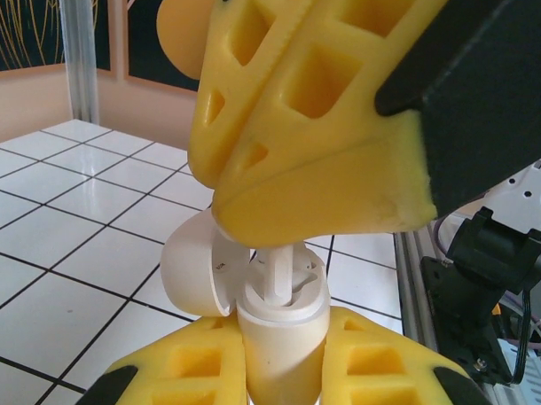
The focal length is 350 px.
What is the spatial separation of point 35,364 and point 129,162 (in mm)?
405

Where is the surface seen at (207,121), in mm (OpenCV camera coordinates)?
(-12, -15, 67)

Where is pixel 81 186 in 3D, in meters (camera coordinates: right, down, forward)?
(-0.293, -0.025, 0.543)

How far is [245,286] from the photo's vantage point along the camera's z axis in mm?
77

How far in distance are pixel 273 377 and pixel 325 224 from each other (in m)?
0.04

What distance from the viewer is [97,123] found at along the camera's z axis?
2.671 feet

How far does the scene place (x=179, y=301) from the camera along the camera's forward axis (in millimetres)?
74

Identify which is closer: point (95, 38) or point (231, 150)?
point (231, 150)

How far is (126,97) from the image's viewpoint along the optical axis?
30.48 inches

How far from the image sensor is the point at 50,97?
714 millimetres

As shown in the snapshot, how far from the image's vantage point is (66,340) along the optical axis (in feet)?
1.05

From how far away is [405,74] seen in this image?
1.62 inches

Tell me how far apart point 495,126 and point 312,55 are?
0.094 ft

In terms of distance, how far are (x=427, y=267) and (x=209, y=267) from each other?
510 mm

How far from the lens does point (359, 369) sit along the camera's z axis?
7.1 cm

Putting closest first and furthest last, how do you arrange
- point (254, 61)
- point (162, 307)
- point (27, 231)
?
1. point (254, 61)
2. point (162, 307)
3. point (27, 231)

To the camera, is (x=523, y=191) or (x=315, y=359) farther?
(x=523, y=191)

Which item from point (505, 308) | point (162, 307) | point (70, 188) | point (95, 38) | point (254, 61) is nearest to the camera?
point (254, 61)

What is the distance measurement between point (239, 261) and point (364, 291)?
0.40 metres

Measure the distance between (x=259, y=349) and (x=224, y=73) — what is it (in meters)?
0.06

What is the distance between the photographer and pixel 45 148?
0.62 meters

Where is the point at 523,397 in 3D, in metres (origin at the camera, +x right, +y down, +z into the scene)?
(0.259, 0.200, 0.355)

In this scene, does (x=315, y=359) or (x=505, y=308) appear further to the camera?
(x=505, y=308)
